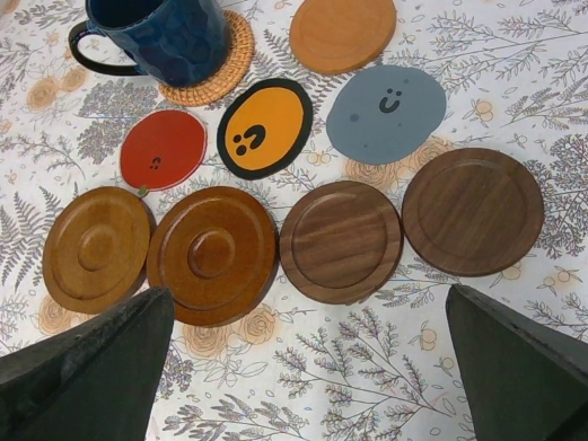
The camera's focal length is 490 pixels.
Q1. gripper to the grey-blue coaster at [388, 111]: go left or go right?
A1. Right

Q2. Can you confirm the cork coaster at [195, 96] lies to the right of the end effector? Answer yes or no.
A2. No

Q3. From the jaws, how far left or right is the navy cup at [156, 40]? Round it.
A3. 12 centimeters to the left

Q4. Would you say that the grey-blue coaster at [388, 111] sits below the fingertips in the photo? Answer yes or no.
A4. No

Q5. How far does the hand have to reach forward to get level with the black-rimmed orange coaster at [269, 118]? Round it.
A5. 25 centimeters

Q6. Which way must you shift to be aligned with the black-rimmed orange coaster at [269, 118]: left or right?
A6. Left

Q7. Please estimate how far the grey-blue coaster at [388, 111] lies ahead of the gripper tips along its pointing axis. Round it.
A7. 23 centimeters

